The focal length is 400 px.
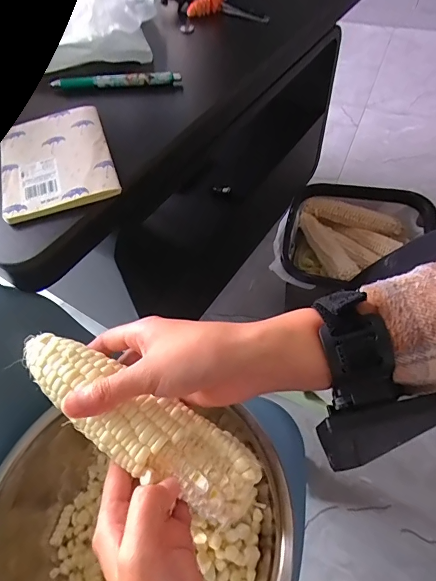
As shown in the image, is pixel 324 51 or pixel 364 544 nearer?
pixel 364 544

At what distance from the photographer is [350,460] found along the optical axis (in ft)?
0.746

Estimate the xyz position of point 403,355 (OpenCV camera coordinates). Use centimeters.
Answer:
(10.3, 3.6, 22.0)

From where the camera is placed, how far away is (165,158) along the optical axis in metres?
0.613

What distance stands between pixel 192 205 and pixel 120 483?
0.499 metres

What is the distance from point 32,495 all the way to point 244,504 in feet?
0.834

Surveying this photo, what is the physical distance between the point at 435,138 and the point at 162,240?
0.868m

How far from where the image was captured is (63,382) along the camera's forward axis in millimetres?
249

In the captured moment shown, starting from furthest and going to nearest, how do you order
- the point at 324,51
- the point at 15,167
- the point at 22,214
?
the point at 324,51 → the point at 15,167 → the point at 22,214

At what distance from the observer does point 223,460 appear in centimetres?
24.8

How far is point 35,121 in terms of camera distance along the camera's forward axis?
40.7 centimetres

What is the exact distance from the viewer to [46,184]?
34.8 cm

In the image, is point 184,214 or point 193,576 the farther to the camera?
point 184,214

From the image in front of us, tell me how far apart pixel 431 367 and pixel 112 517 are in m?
0.202

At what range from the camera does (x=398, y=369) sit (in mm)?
226

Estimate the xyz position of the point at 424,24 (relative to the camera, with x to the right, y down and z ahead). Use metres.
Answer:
(0.681, -0.879, 1.309)

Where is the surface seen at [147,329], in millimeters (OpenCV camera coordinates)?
(-46, 26, 260)

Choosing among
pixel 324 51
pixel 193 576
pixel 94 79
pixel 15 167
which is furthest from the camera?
pixel 324 51

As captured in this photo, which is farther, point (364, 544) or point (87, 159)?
point (364, 544)

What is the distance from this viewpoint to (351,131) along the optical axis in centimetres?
113.7

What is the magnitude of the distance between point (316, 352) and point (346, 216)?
451 millimetres

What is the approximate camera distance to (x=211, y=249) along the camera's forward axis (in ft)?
2.269

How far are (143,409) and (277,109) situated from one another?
2.450 ft
